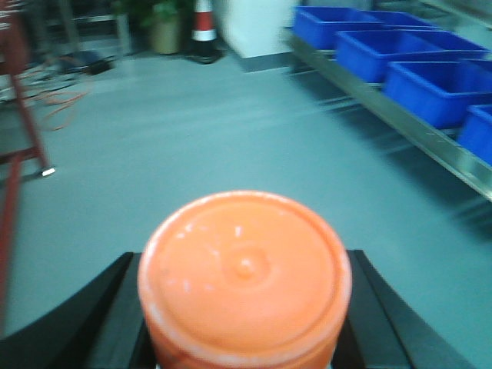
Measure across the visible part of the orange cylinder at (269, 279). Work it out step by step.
Physical size ≈ 5.1 cm
Opposite edges: (137, 279), (350, 279)
Size in pixels = 350 - 137 = 213 px
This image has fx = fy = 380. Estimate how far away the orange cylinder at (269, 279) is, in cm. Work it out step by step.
Distance = focal length × physical size / size in pixels = 380 × 5.1 / 213 = 9.1 cm
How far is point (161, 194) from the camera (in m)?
1.785
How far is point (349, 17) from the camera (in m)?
2.569
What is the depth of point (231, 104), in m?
2.456
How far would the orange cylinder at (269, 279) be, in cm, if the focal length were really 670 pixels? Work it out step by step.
Distance = focal length × physical size / size in pixels = 670 × 5.1 / 213 = 16.0 cm
